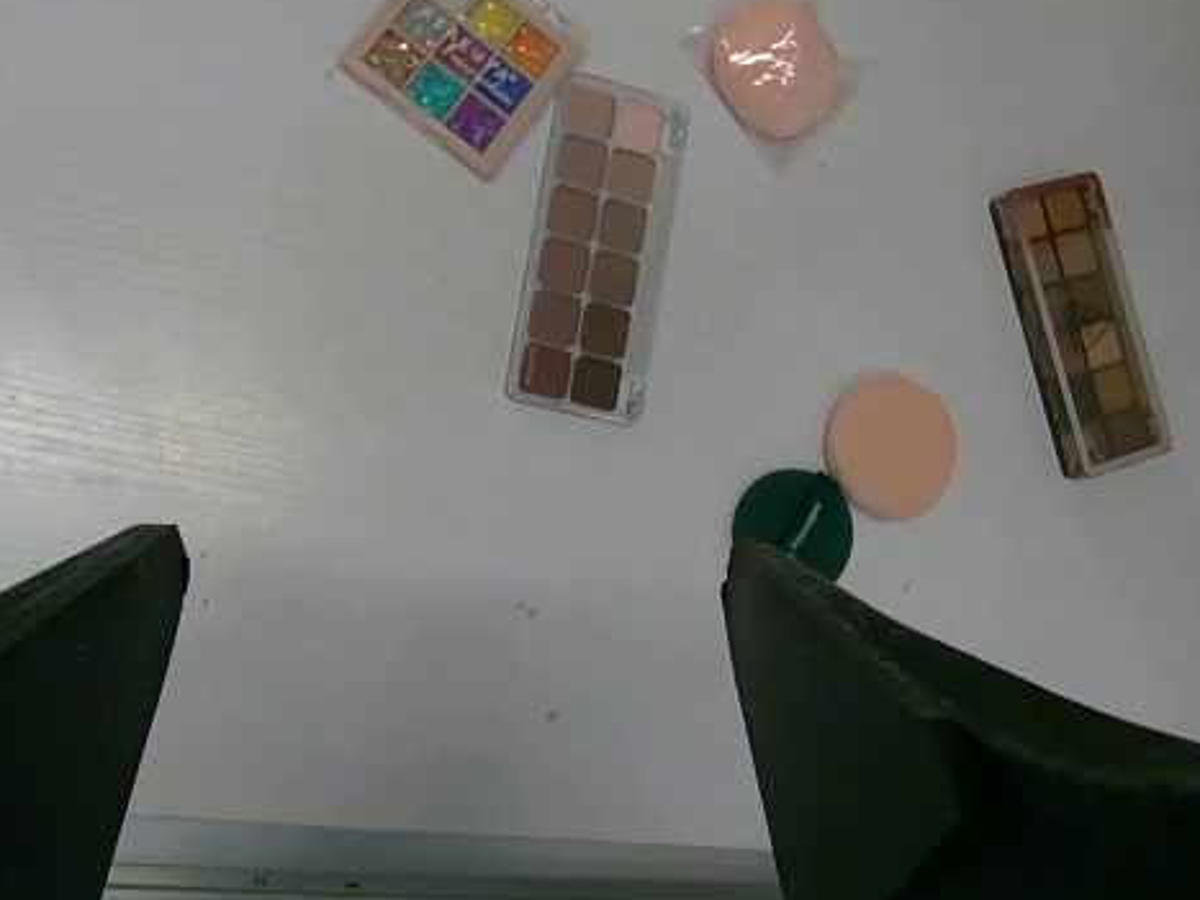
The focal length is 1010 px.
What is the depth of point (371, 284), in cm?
36.9
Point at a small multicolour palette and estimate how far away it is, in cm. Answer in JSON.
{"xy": [463, 50], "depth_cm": 38.2}
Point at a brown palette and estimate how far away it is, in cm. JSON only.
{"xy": [617, 137], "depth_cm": 39.5}
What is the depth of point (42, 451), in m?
0.34
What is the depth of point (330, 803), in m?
0.35
